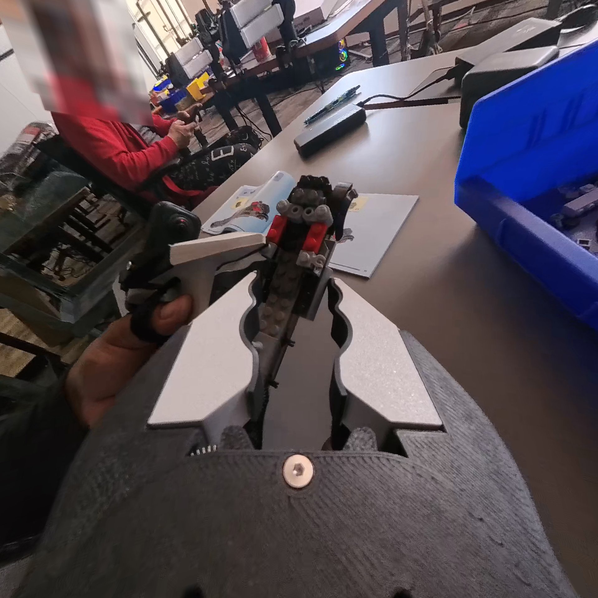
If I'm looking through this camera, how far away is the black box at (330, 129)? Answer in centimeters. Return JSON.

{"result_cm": 44.5}

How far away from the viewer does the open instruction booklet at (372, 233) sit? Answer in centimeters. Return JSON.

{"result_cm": 29.0}

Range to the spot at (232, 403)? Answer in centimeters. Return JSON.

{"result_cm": 6.7}

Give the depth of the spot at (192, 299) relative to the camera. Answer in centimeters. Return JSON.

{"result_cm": 15.5}

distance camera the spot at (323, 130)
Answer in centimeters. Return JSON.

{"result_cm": 45.0}

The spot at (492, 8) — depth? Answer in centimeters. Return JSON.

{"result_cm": 251.4}

